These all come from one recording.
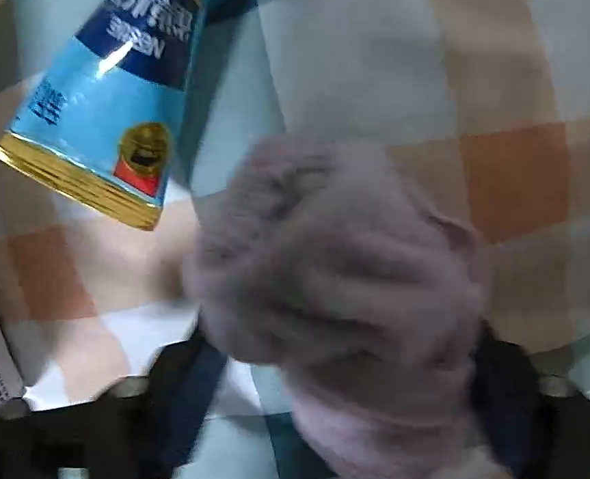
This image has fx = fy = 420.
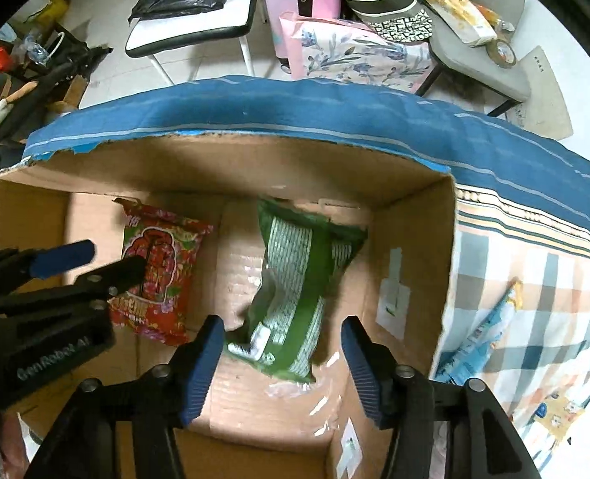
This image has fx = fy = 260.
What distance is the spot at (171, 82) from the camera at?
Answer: ~32.0 in.
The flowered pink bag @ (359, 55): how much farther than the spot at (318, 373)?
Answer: ~18.2 in.
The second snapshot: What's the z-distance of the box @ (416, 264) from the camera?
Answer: ~4.6 in.
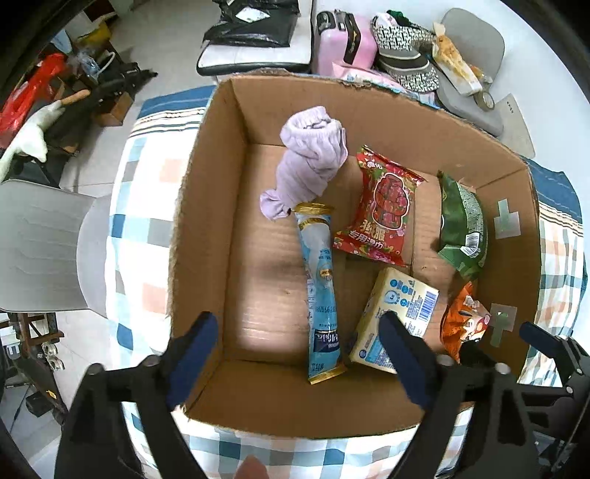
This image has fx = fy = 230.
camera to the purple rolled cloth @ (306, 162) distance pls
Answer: ~6.8 in.
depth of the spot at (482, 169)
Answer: ~7.6 in.
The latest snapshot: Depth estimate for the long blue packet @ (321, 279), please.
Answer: ~7.7 in.
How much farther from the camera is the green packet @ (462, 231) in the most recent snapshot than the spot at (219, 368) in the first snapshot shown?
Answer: 3.9 in.
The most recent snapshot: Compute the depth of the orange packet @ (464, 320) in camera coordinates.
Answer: ~7.4 in.
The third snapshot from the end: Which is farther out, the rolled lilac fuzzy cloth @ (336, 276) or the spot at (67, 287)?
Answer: The spot at (67, 287).
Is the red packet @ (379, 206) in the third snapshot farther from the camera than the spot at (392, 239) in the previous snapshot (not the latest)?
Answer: Yes.
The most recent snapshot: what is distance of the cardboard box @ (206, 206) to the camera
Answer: ~6.1 in.
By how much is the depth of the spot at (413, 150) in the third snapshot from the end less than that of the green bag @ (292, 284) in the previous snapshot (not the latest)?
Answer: 1.8 in.
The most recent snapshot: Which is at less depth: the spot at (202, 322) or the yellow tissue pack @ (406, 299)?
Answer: The spot at (202, 322).
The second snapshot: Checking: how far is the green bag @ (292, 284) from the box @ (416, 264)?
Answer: ~2.7 in.
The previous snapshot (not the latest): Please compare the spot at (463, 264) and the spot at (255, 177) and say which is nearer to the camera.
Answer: The spot at (255, 177).
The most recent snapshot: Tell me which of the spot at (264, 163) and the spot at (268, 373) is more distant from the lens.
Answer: The spot at (264, 163).
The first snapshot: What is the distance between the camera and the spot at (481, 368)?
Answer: ~3.5 in.
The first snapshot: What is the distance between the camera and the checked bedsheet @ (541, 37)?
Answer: ~3.4 in.
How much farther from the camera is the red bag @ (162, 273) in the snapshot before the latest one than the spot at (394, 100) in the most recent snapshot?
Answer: 1.4 in.
